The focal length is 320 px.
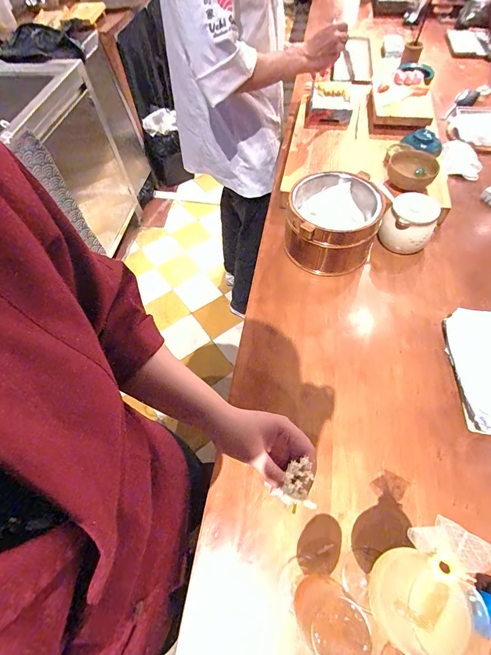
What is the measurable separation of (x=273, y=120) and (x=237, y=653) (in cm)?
116.0

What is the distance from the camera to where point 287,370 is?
1.990ft

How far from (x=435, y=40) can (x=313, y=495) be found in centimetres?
185.5

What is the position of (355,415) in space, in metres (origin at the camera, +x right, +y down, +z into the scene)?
(0.187, 0.150, 0.550)

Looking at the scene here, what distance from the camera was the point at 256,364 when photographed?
24.40 inches

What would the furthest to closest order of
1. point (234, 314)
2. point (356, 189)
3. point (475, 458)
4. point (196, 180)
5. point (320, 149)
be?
point (196, 180) > point (234, 314) > point (320, 149) > point (356, 189) > point (475, 458)

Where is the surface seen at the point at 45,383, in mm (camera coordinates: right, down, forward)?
(-127, 35, 204)

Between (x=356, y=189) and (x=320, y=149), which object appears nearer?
(x=356, y=189)

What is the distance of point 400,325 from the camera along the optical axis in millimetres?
640

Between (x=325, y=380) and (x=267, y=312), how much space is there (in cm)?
18.7

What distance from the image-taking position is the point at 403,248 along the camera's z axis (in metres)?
0.735

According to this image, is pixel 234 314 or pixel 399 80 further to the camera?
pixel 234 314

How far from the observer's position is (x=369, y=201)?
698mm

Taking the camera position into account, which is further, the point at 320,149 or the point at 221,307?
the point at 221,307

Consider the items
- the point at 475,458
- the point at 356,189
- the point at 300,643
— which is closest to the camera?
the point at 300,643

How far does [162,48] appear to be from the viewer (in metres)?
1.947

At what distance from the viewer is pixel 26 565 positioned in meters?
0.159

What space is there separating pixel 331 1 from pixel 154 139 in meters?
1.261

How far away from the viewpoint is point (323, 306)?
0.677 m

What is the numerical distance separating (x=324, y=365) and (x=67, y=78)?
5.530 ft

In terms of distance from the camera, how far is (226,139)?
3.147 feet

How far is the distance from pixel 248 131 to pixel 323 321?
0.610 m

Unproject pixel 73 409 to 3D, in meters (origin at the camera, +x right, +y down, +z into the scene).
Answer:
(-0.115, 0.055, 0.215)
